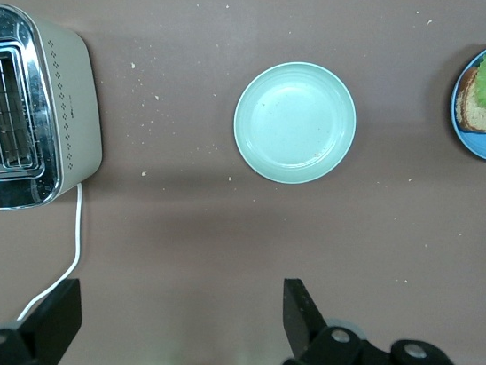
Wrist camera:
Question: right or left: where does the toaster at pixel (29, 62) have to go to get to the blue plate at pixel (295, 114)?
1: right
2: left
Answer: 1: right

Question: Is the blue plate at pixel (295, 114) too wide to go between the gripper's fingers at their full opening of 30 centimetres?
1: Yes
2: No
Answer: 2: No

